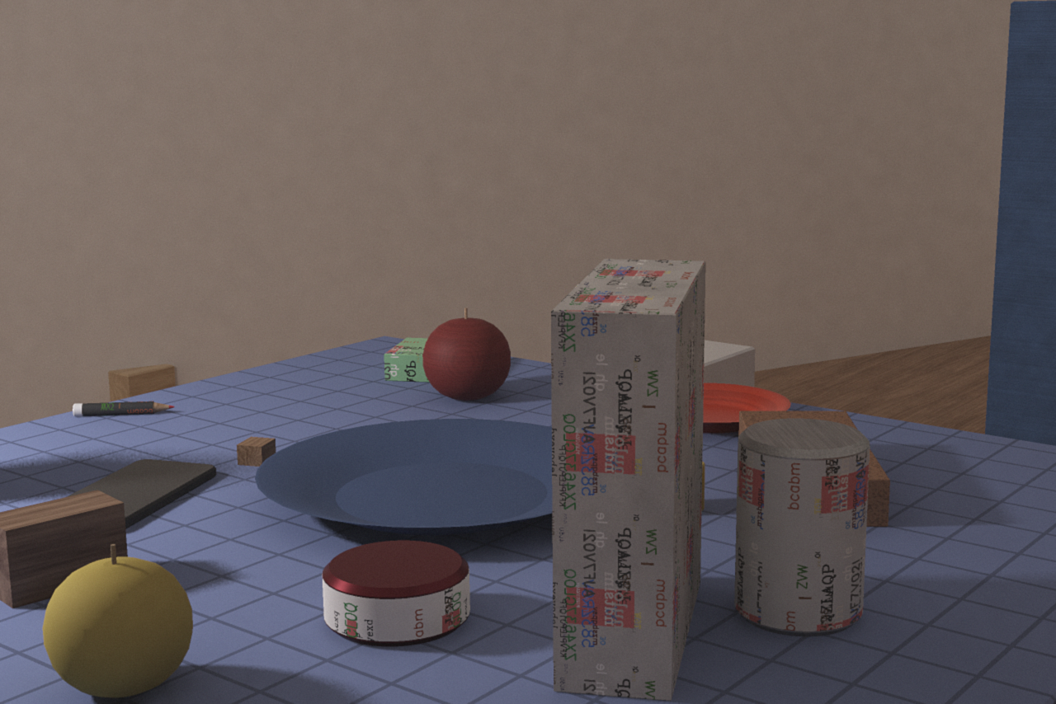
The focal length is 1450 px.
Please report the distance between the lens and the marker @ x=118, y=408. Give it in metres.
around 1.307 meters
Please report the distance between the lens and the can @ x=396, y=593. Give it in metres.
around 0.802 meters
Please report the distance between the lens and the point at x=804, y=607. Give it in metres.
around 0.811 meters
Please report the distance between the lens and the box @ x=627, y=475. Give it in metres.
around 0.720 meters
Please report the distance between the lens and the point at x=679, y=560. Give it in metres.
around 0.757 meters
